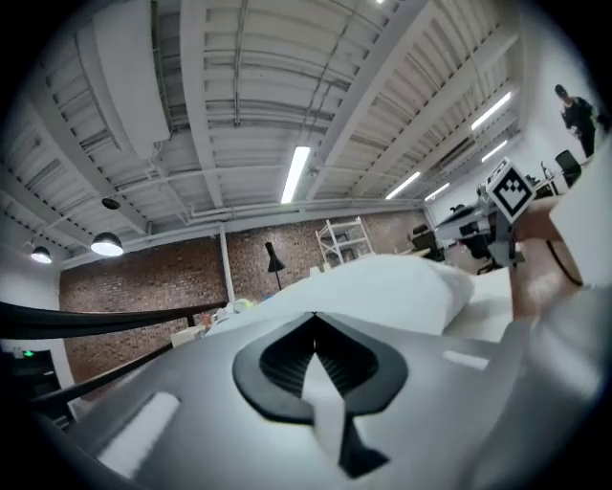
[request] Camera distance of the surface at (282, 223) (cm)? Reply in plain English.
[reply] The camera is separated from the surface at (282, 223) by 337 cm.
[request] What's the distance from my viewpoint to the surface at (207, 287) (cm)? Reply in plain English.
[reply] The camera sees the surface at (207, 287) at a depth of 240 cm.
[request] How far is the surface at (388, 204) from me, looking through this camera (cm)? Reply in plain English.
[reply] The surface at (388, 204) sits 471 cm from the camera.
